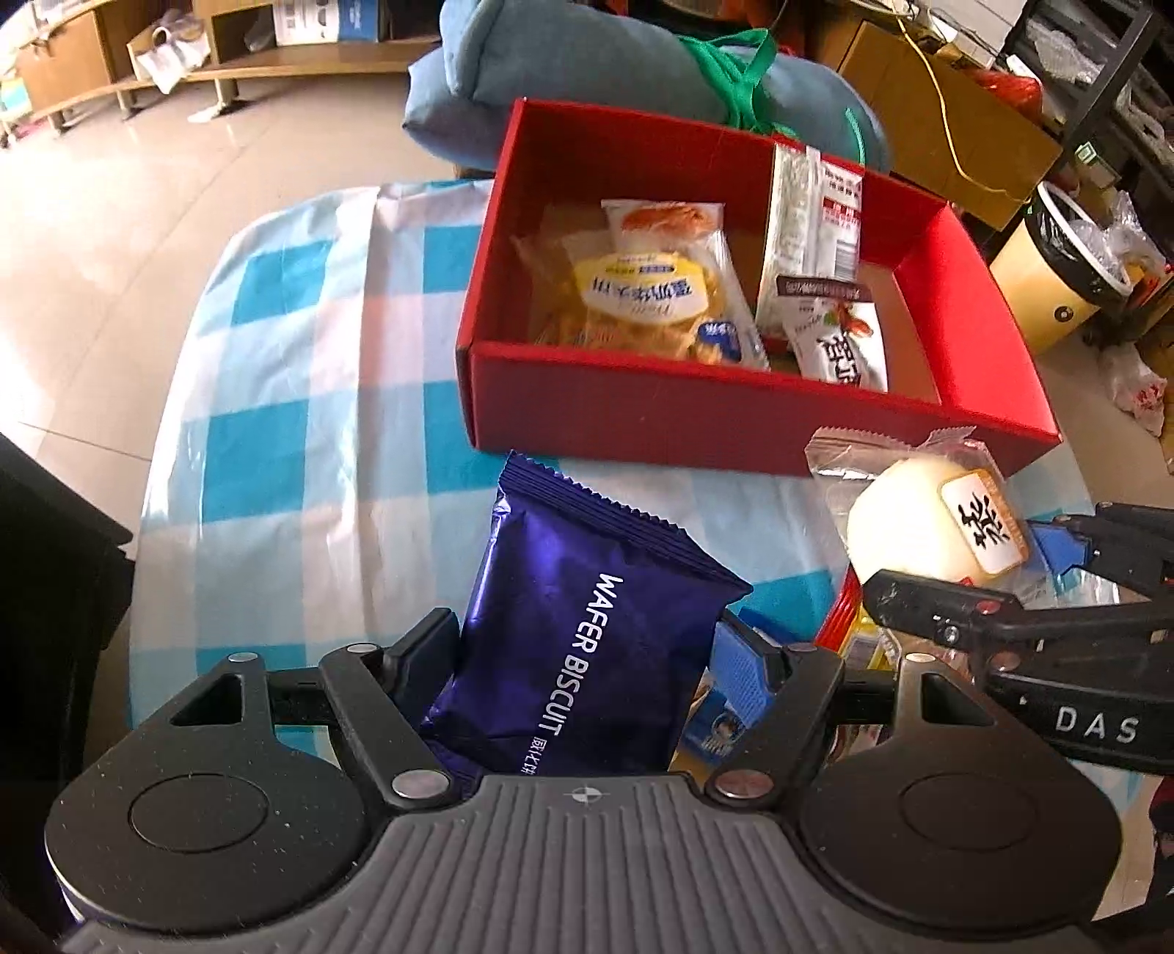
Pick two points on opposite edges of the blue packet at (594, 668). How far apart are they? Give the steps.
Actual size ≈ 6.5 cm
Endpoints: (467, 610), (687, 711)
Apparent size = √((687 − 467)² + (711 − 610)²) = 242 px
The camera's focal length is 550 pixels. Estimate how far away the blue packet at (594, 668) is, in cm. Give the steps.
Distance from the camera = focal length × actual size ÷ apparent size = 550 × 6.5 ÷ 242 = 14.8 cm
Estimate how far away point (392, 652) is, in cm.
11.0
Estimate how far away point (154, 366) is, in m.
0.494
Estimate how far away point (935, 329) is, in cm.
28.8
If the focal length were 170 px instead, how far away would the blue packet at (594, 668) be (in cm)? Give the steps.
Distance from the camera = focal length × actual size ÷ apparent size = 170 × 6.5 ÷ 242 = 4.6 cm
